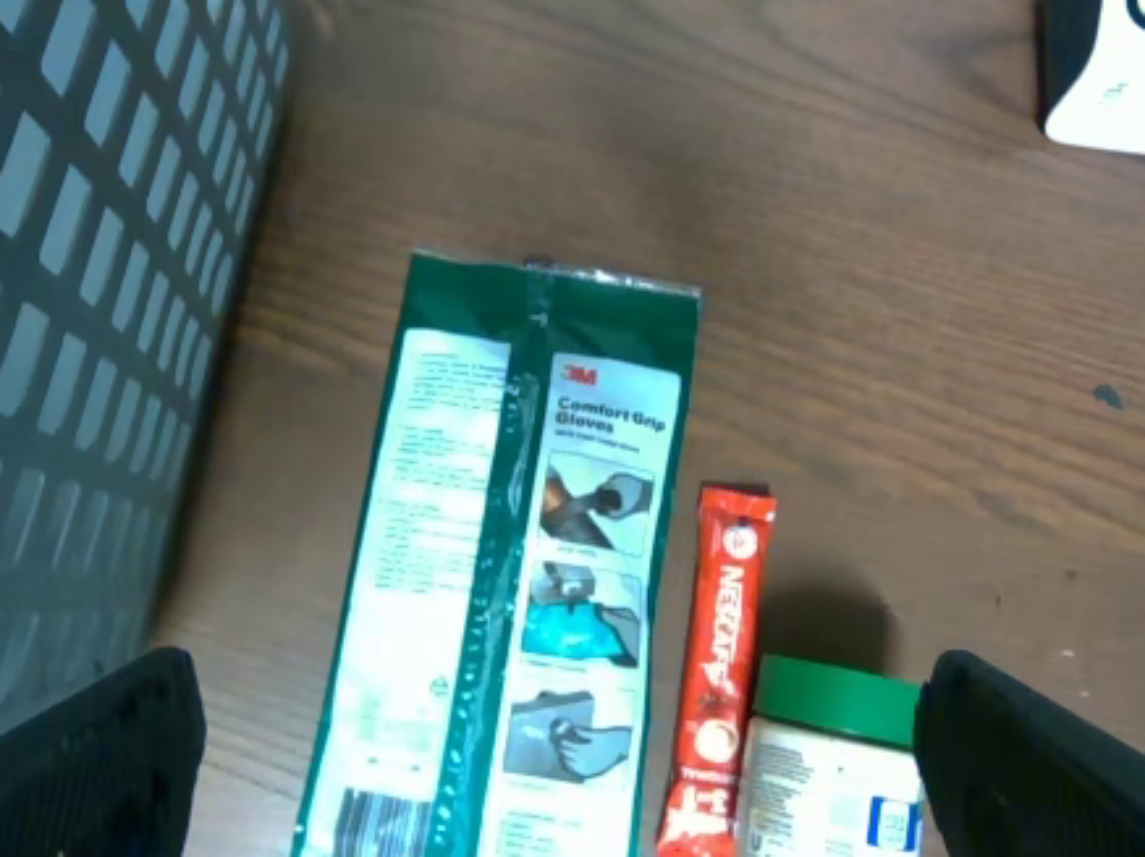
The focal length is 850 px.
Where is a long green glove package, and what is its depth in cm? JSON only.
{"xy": [480, 740], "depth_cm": 34.3}
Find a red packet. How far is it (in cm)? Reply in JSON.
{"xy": [737, 512], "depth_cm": 38.1}
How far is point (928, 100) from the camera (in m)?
0.448
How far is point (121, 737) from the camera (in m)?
0.082
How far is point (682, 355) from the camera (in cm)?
40.0
